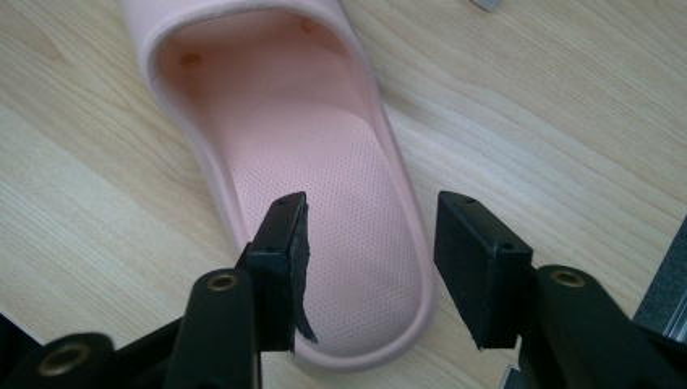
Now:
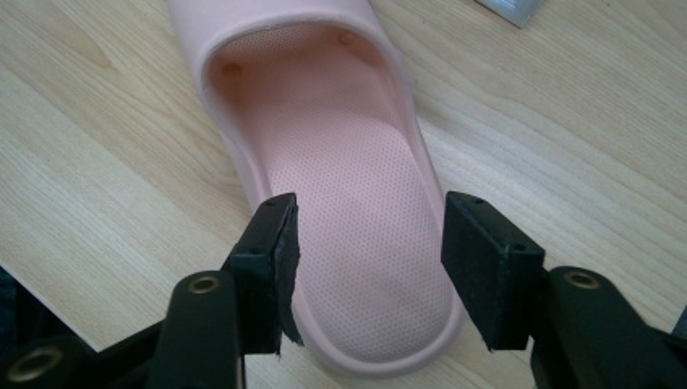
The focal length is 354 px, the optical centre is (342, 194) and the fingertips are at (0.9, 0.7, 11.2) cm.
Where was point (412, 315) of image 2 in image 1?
[384, 307]
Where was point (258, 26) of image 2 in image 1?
[206, 13]
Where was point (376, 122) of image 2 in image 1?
[342, 112]
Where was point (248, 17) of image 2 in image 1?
[194, 3]
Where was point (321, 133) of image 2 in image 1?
[285, 125]
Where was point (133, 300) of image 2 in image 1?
[97, 304]
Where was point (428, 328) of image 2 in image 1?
[401, 318]
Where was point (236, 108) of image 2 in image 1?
[193, 100]
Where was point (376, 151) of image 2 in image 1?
[342, 142]
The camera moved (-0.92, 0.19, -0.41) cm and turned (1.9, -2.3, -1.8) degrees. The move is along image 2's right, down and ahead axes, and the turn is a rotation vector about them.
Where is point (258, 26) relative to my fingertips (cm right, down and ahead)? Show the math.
Match in image 1: (206, 13)
Lens distortion: small
Corrected for the turn = (206, 13) rotated by (-1.9, 2.3, 1.8) degrees = (229, 26)
Shift in x = 229 − 258 = -29 px
Pixels from centre = 229 − 342 = -113 px
Depth = (focal length × move right − pixels from centre × move ahead) / shift = (354 × (-0.92) − (-113) × (-0.41)) / (-29) = (-325.68 − 46.33) / (-29) = -372.01 / (-29) = 12.8 cm
Right of the camera = (x − centre x) × depth / focal length = (258 − 342) × 12.8 / 354 = -3.0 cm
Down from the camera = (y − centre y) × depth / focal length = (26 − 194) × 12.8 / 354 = -6.1 cm
Offset = (right, down, depth) − fingertips = (-3.0, -6.1, 12.8) − (0.9, 0.7, 11.2) = (-3.9, -6.8, 1.6) cm
If I closed now, would that point be between the fingertips? no
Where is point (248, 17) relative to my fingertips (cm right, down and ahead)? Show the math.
Match in image 1: (194, 3)
Lens distortion: small
Corrected for the turn = (194, 3) rotated by (-1.9, 2.3, 1.8) degrees = (218, 16)
Shift in x = 218 − 248 = -30 px
Pixels from centre = 218 − 342 = -124 px
Depth = (focal length × move right − pixels from centre × move ahead) / shift = (354 × (-0.92) − (-124) × (-0.41)) / (-30) = (-325.68 − 50.84) / (-30) = -376.52 / (-30) = 12.6 cm
Right of the camera = (x − centre x) × depth / focal length = (248 − 342) × 12.6 / 354 = -3.3 cm
Down from the camera = (y − centre y) × depth / focal length = (17 − 194) × 12.6 / 354 = -6.3 cm
Offset = (right, down, depth) − fingertips = (-3.3, -6.3, 12.6) − (0.9, 0.7, 11.2) = (-4.2, -7.0, 1.4) cm
If I closed now, would that point be between the fingertips? no
